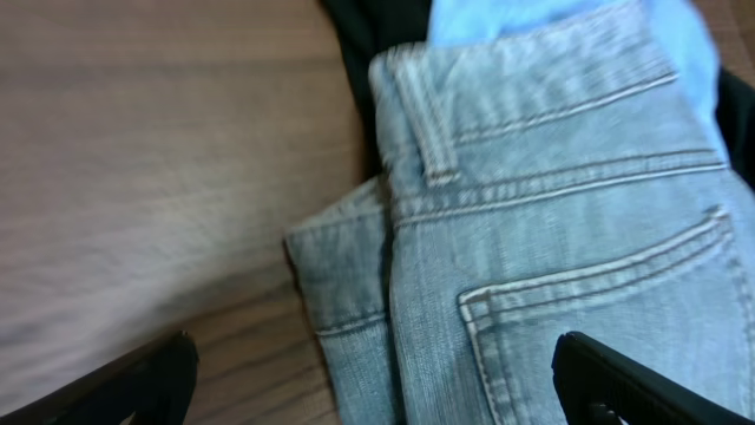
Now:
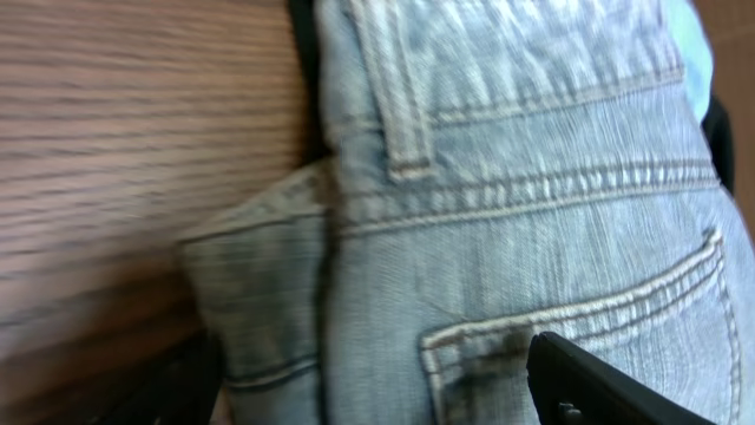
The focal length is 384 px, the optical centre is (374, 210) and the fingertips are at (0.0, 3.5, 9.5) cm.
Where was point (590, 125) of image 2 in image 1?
[584, 131]
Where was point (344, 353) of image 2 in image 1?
[403, 305]
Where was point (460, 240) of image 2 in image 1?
[483, 224]
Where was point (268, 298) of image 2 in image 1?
[348, 271]
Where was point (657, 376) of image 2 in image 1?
[659, 327]
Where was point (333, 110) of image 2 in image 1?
[385, 142]
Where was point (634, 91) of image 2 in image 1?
[624, 99]
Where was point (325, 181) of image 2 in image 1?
[381, 190]
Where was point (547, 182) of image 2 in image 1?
[547, 178]
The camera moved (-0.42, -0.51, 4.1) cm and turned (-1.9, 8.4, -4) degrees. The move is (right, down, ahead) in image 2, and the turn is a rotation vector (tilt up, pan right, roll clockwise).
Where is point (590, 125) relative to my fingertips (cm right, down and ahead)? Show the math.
In image 1: (584, 131)
Lens distortion: small
With the camera's turn undone = (584, 131) rotated by (1.9, -8.4, 4) degrees = (522, 135)
Parallax in x = 522 - 590 = -68 px
Pixels from centre = 522 - 374 = 148 px
Depth = (focal length · move right - pixels from centre · move ahead) / parallax = (384 · (-0.42) - 148 · 4.1) / (-68) = (-161.28 - 606.8) / (-68) = -768.08 / (-68) = 11.3 cm
Right of the camera = (x - centre x) · depth / focal length = (590 - 374) · 11.3 / 384 = 6.4 cm
Down from the camera = (y - centre y) · depth / focal length = (125 - 210) · 11.3 / 384 = -2.5 cm
From the fingertips = (right, down, depth) - fingertips = (6.4, -2.5, 11.3) - (0.0, 3.5, 9.5) = (6.4, -6.0, 1.8) cm
Would the fingertips close on that exact spot? no
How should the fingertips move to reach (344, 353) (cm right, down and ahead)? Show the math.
In image 1: (403, 305)
Lens distortion: small
With the camera's turn undone = (403, 305) rotated by (1.9, -8.4, 4) degrees = (340, 291)
Parallax in y = 291 - 353 = -62 px
Pixels from centre = 291 - 210 = 81 px
Depth = (focal length · move down - pixels from centre · move ahead) / parallax = (384 · (-0.51) - 81 · 4.1) / (-62) = (-195.84 - 332.1) / (-62) = -527.94 / (-62) = 8.5 cm
Right of the camera = (x - centre x) · depth / focal length = (344 - 374) · 8.5 / 384 = -0.7 cm
Down from the camera = (y - centre y) · depth / focal length = (353 - 210) · 8.5 / 384 = 3.2 cm
From the fingertips = (right, down, depth) - fingertips = (-0.7, 3.2, 8.5) - (0.0, 3.5, 9.5) = (-0.7, -0.3, -1.0) cm
Would the fingertips close on that exact spot? yes
